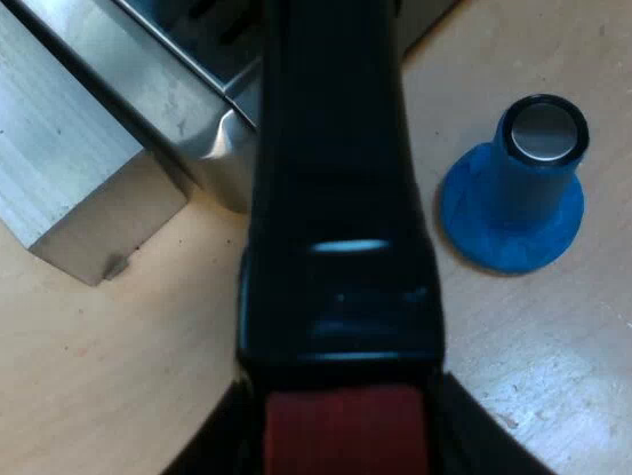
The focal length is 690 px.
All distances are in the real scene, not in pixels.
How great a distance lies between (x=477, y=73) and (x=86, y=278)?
6.84 inches

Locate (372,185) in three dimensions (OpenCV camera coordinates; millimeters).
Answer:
(7, -7, 92)

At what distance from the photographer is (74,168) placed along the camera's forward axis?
0.232 metres

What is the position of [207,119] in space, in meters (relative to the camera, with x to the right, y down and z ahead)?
(-0.035, -0.038, 0.228)

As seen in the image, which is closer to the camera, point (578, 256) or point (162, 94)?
point (162, 94)

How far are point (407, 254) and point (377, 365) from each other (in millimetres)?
15

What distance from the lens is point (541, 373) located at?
0.244 metres

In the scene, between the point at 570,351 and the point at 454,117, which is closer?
the point at 570,351

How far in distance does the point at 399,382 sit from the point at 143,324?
19.8cm

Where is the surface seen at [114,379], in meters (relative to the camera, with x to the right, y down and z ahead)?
(-0.076, 0.053, 0.261)

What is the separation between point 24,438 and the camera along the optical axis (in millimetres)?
258

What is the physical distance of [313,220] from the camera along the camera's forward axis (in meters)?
0.089

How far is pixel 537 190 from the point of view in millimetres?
206

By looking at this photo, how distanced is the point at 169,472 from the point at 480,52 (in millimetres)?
244

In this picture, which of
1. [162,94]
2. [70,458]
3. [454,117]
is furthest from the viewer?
[454,117]

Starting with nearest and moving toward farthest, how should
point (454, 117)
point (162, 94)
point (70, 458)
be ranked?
point (162, 94) → point (70, 458) → point (454, 117)

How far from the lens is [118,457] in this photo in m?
0.252

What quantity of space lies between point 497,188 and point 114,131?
0.417ft

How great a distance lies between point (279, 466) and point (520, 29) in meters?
0.251

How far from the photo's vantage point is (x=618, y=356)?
243 mm

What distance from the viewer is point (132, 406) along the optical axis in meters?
0.257

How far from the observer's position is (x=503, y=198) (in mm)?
221
